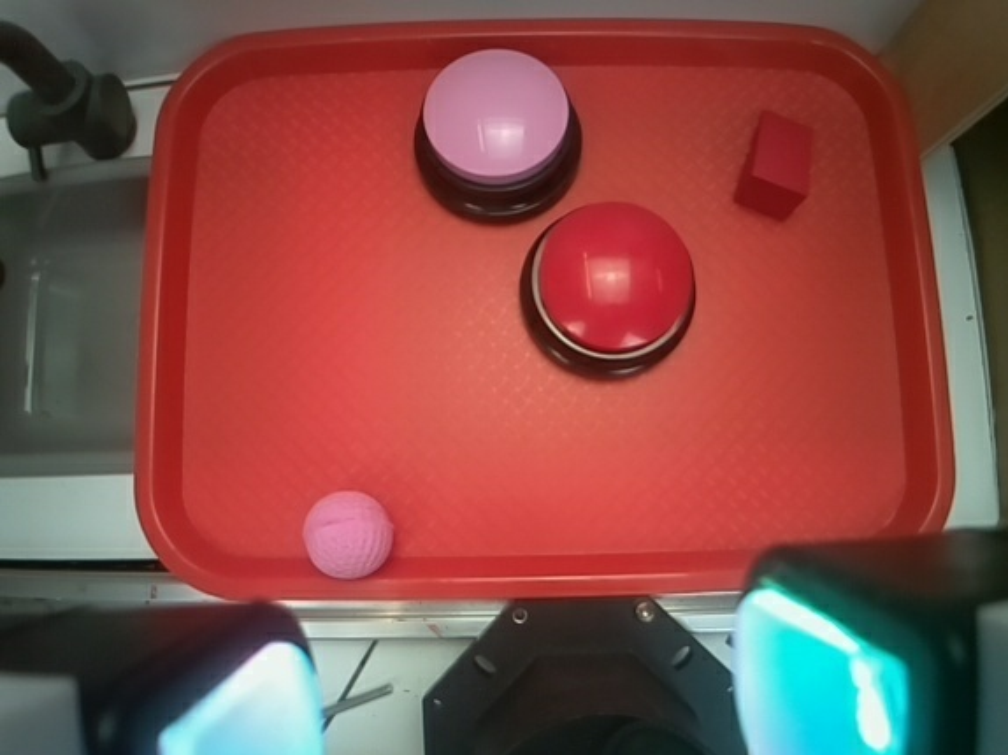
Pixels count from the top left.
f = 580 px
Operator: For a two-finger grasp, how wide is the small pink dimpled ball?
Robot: About 1.6in.
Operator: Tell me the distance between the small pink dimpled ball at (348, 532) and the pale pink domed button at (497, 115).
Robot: About 8.5in.
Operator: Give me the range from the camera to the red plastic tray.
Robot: About 12.1in.
